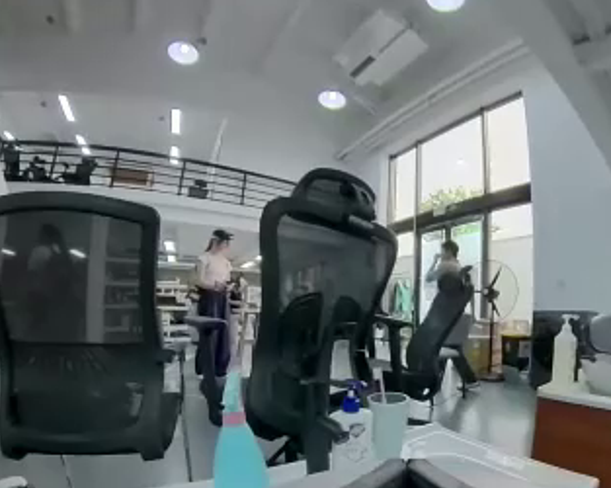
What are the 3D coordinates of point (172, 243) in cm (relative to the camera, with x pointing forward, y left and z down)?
(580.2, 251.5, -7.9)

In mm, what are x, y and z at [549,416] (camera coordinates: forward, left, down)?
(716, -892, 629)

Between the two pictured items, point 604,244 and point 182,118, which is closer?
point 604,244

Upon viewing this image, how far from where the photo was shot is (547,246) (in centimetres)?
286.4

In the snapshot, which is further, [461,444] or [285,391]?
[285,391]

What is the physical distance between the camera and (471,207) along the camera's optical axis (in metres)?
4.25

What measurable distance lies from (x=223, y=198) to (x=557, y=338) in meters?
5.83

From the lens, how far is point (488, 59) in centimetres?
357.9

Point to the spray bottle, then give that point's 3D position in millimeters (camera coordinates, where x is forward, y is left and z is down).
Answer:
(241,457), at (343, 105, 277)

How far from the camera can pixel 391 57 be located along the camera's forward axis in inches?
181.02

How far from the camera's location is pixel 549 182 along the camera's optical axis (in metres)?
2.96

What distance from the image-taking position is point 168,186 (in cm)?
559.6

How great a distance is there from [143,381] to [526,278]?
4217 mm

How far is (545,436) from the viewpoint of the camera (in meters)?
0.71

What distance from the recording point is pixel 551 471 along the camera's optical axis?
28.9 centimetres

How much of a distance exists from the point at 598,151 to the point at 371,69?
3.82m

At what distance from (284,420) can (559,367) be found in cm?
104.6

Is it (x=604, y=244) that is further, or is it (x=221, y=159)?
(x=221, y=159)
